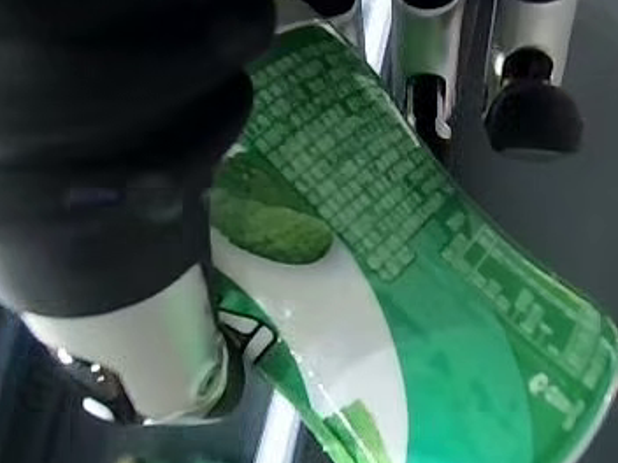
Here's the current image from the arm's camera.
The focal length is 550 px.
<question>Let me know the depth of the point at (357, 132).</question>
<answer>0.108 meters or so.</answer>
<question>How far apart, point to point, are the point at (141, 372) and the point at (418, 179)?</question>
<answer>About 0.059 meters, straight-line.</answer>
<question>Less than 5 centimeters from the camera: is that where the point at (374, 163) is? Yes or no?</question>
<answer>no</answer>
